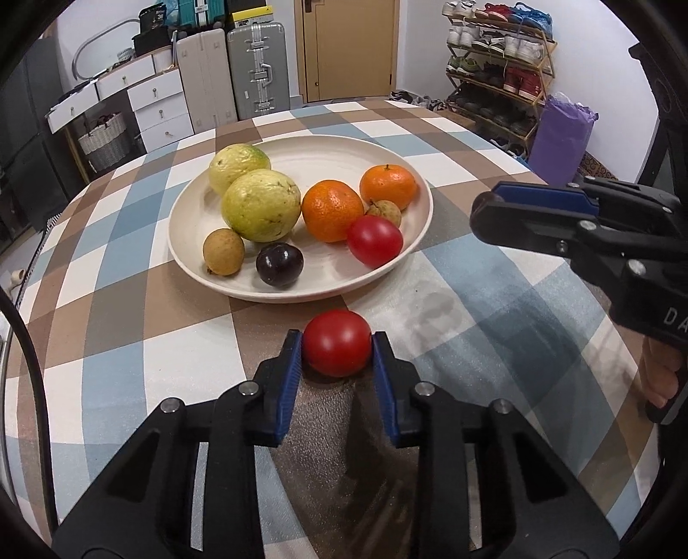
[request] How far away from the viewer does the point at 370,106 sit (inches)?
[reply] ~20 in
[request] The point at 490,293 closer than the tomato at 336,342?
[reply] nope
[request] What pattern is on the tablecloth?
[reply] The tablecloth has a checked pattern in blue, brown and white.
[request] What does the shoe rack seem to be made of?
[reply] The shoe rack's frame seems to be made of wood or bamboo.
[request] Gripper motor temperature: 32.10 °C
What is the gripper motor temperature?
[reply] 32.10 °C
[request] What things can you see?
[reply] I can see a plate of assorted fruit on a table, a red tomato between gripper jaws, suitcases, white drawers, a door, a shoe rack and a purple bag.
